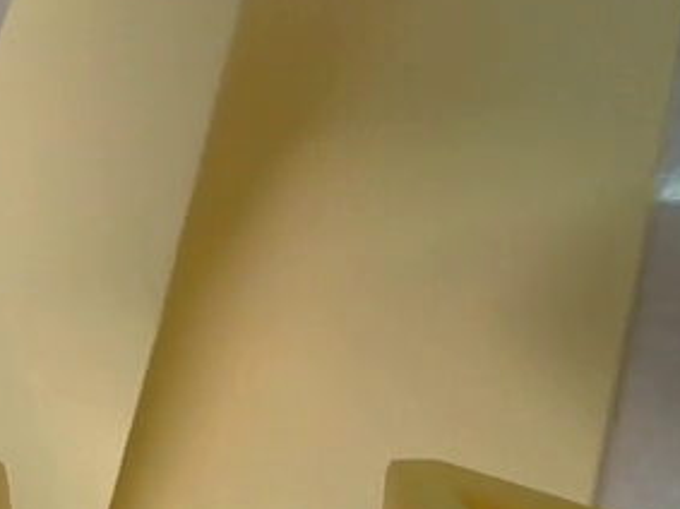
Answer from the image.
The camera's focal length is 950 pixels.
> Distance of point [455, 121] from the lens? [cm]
11.6 cm.
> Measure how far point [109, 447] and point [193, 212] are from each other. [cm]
4.8 cm.
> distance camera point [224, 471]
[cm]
14.8 cm.
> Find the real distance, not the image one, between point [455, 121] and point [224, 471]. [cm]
6.7 cm.
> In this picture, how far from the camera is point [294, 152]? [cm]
13.0 cm.
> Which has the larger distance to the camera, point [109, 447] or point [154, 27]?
Point [109, 447].
